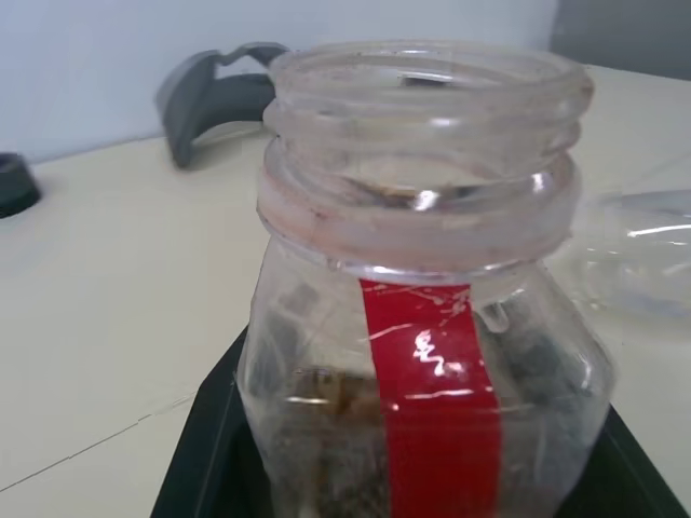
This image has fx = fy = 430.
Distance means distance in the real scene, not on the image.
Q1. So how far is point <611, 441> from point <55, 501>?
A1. 195 millimeters

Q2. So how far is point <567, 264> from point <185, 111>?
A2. 333 millimeters

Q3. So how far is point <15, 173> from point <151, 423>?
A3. 288 millimeters

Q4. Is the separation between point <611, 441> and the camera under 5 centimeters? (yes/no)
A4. no

